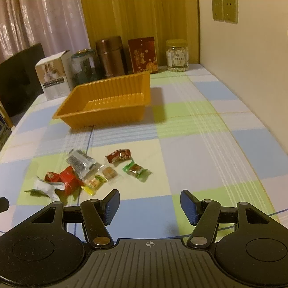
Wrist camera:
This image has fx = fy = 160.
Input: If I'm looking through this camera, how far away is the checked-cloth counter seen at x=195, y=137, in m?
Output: approx. 0.364 m
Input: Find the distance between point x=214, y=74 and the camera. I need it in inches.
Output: approx. 24.5 in
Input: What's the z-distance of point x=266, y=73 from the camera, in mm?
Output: approx. 307 mm
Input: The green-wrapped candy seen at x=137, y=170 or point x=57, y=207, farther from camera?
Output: the green-wrapped candy seen at x=137, y=170
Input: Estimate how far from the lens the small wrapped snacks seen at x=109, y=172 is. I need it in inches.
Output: approx. 12.2 in
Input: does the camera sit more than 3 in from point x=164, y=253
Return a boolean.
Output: false
